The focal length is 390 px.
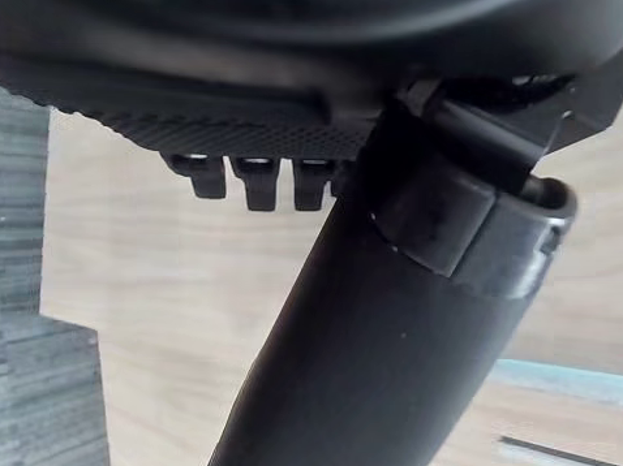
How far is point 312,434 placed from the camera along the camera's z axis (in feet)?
0.20

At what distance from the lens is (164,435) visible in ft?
1.59

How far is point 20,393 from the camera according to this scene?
1.837ft

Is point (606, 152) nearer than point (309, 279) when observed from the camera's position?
No

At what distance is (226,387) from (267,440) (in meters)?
0.36

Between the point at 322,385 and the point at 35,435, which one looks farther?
the point at 35,435

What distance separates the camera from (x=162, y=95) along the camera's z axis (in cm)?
5.4

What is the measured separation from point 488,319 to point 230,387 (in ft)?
1.23

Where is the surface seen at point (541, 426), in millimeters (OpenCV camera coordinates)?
(120, 101, 192)

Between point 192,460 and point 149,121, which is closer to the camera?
point 149,121

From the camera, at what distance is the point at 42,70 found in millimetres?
52

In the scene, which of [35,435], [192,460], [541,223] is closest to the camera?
[541,223]

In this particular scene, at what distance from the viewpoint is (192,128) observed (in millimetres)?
72

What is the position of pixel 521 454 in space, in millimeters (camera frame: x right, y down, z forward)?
(114, 120, 198)

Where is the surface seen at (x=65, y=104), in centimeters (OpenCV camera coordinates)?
(-3.6, -1.9, 6.1)

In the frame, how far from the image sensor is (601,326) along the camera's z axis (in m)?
0.17

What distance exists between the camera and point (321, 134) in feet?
0.24

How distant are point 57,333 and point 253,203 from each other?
0.61m

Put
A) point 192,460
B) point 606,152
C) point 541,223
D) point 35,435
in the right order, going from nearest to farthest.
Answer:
point 541,223
point 606,152
point 192,460
point 35,435

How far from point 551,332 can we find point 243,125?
0.19 metres

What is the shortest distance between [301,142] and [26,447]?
28.39 inches

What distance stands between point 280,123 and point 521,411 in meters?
0.21

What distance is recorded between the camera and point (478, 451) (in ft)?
0.70
